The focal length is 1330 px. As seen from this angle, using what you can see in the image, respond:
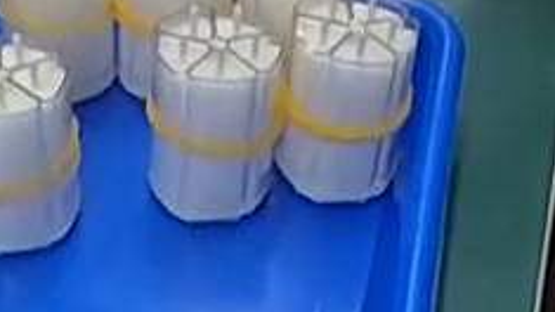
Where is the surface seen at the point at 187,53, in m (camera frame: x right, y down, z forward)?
(-0.027, -0.031, 0.394)

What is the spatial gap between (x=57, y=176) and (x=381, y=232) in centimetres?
10.7

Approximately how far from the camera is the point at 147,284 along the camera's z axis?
408 mm

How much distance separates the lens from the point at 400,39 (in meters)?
0.404

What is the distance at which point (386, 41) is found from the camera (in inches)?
15.75

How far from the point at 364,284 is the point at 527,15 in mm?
168

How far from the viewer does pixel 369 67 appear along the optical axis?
1.297 ft

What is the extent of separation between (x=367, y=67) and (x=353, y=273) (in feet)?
0.221

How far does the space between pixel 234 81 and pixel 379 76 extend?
0.044 meters

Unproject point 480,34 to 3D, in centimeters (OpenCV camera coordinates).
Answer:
(8.0, -4.8, 52.4)

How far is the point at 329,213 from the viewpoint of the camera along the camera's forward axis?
1.415 ft

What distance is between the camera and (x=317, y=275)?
16.52 inches

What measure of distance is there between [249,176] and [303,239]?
0.028m

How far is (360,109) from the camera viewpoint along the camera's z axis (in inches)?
15.94

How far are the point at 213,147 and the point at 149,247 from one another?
4.2 cm

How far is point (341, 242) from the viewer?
429mm

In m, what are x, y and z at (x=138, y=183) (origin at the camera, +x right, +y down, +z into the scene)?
(-0.045, 0.009, 0.429)

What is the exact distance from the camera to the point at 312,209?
16.99 inches
